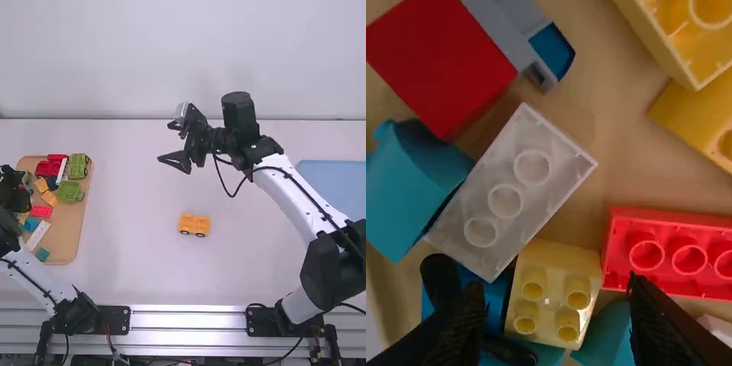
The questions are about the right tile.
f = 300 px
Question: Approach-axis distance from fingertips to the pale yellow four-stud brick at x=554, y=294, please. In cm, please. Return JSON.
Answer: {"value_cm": 1.4}

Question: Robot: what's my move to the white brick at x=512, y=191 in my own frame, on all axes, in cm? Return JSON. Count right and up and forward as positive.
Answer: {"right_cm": -1.6, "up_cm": 2.4, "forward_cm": 2.5}

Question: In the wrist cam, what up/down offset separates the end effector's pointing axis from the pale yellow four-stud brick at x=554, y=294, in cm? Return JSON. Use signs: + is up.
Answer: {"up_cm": -1.5}

